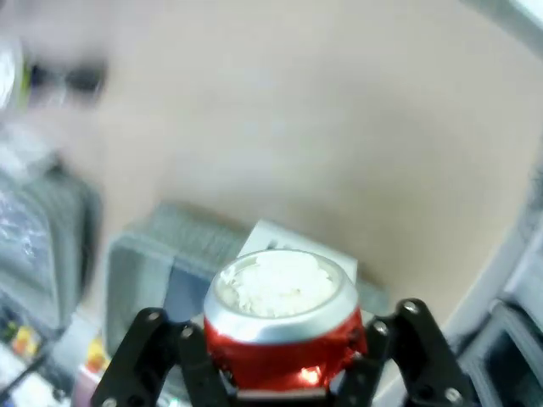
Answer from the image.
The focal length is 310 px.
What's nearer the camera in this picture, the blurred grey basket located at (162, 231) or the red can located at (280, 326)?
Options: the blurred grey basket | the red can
the red can
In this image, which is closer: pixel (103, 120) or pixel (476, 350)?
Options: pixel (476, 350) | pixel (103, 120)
pixel (103, 120)
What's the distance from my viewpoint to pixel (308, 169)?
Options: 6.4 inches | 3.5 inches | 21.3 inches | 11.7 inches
11.7 inches
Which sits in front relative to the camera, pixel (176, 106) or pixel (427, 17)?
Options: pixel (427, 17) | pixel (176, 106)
pixel (427, 17)
